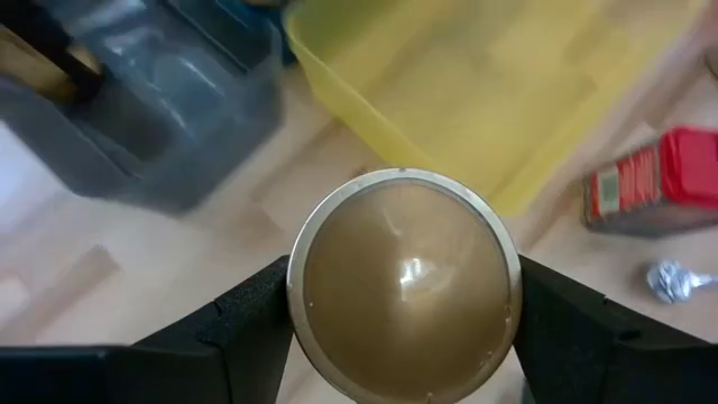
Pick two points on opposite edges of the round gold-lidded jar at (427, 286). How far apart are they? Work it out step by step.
True size ≈ 5.7 cm
Endpoints: (287, 286), (519, 286)
Apparent size = 519 - 287 = 232 px
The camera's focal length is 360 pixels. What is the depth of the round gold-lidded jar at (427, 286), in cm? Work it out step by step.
Distance from the camera = focal length × true size / apparent size = 360 × 5.7 / 232 = 8.8 cm
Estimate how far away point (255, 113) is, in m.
0.230
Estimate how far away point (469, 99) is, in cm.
29.1
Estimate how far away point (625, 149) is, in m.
0.286
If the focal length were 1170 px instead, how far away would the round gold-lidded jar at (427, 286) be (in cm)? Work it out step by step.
Distance from the camera = focal length × true size / apparent size = 1170 × 5.7 / 232 = 28.7 cm
